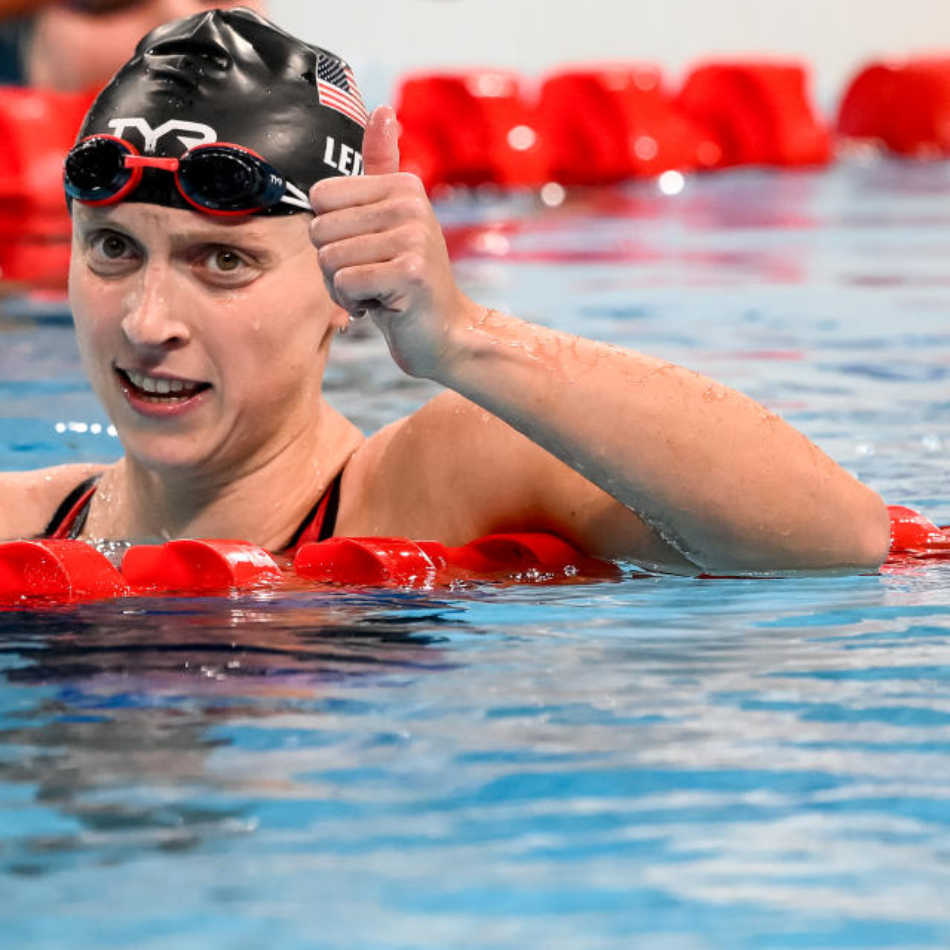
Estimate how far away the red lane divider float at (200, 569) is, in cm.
619.9
